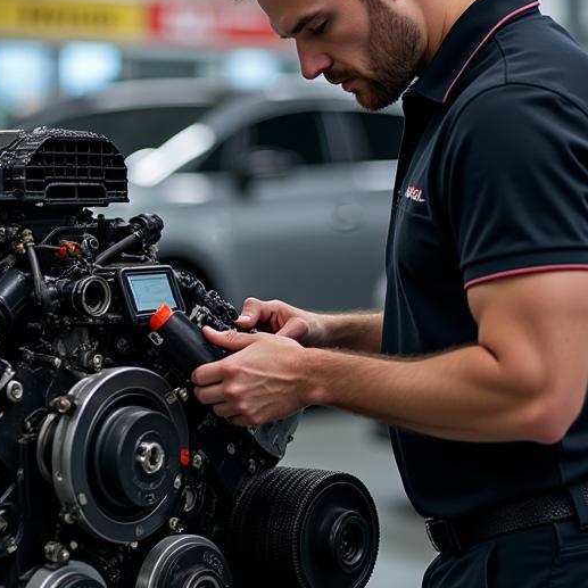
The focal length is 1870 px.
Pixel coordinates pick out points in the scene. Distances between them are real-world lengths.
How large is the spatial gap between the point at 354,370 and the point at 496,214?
11.1 inches

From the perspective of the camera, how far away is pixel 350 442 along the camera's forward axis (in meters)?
9.25

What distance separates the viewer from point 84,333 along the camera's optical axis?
2497 mm

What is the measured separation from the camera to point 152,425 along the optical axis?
2.42m

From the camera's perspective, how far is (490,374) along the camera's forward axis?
86.7 inches

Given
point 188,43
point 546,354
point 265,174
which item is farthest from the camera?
point 188,43

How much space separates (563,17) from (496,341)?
18.7 m

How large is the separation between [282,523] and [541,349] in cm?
55

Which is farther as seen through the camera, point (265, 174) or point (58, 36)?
point (58, 36)

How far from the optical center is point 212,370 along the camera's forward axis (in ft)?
7.99

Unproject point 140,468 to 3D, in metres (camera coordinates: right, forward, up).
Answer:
(-0.20, 2.38, -0.22)

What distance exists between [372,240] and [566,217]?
8.07 meters

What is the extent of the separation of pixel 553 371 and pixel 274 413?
1.35 ft

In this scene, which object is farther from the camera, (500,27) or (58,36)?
(58,36)

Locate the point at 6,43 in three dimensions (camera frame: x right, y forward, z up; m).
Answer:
(-2.61, 16.90, 2.28)

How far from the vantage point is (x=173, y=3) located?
1911 cm

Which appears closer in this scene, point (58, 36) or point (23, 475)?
point (23, 475)

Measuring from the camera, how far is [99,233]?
263cm

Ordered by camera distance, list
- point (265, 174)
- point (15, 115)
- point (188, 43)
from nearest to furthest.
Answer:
point (265, 174) < point (15, 115) < point (188, 43)

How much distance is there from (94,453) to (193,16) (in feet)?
57.0

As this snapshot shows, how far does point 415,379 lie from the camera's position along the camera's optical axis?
7.44 ft

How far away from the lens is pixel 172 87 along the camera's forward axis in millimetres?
10403

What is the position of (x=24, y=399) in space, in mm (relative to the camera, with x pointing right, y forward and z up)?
(-348, 2400, -137)
